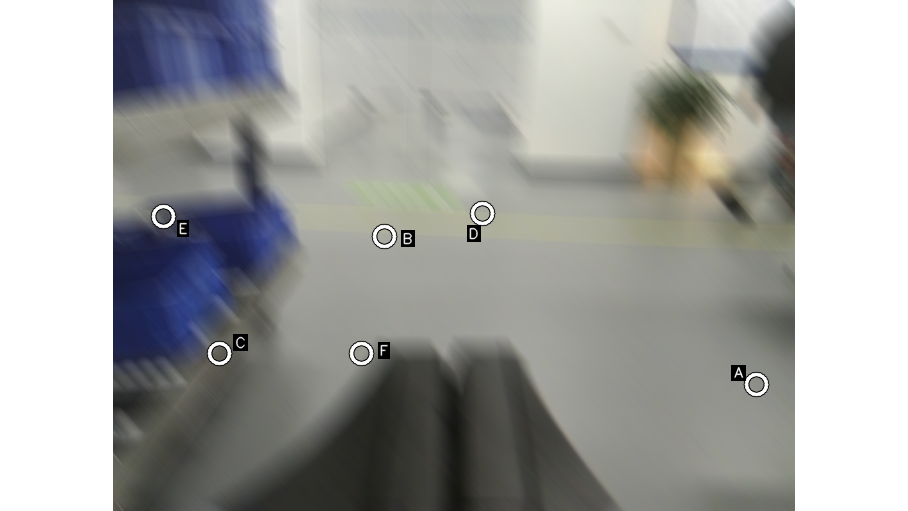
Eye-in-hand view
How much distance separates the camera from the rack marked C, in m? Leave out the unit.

1.24

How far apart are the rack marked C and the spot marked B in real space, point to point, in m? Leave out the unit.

1.78

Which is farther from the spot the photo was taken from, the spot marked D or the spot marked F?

spot marked D

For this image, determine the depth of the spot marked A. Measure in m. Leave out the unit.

1.74

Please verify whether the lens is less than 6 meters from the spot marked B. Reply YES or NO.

YES

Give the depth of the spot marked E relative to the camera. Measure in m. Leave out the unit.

1.80

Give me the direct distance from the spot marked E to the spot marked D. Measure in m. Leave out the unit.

2.12

